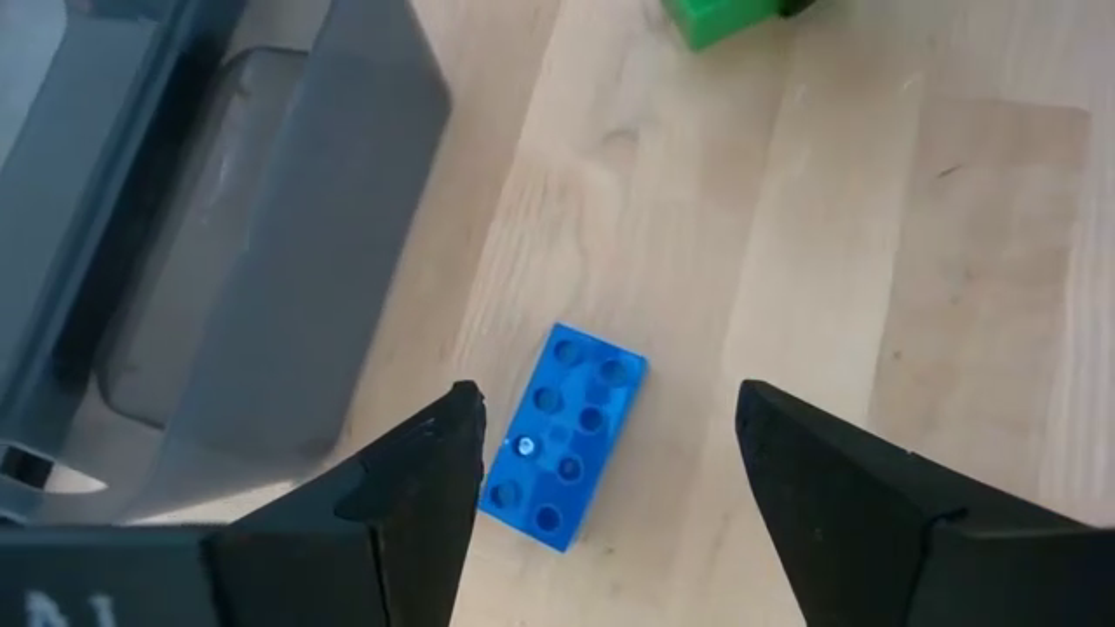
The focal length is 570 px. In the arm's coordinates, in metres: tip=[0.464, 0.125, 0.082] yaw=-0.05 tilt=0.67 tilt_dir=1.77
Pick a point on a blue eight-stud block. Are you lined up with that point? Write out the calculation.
Blue eight-stud block: pixel (565, 438)
Where the gripper would land if it went straight down: (643, 447)
Error right in the image ≈ -0.022 m
Error up in the image ≈ 0.002 m
Image right, in the arm's axes = (cos(yaw), sin(yaw)) = (cos(-0.05), sin(-0.05)) = (0.999, -0.050)
Image up, in the arm's axes = (-sin(yaw), cos(yaw)) = (0.050, 0.999)
Move = error right × image right + error up × image up = -0.022 × (0.999, -0.050) + 0.002 × (0.050, 0.999) = (-0.022, 0.003) m
Goal = tip + move = (0.464, 0.125) + (-0.022, 0.003) = (0.442, 0.128) m
Length of the move = √((-0.022)² + 0.003²) = 0.022 m
Lined up (within 0.02 m)? 0.022 ≥ 0.02, so no
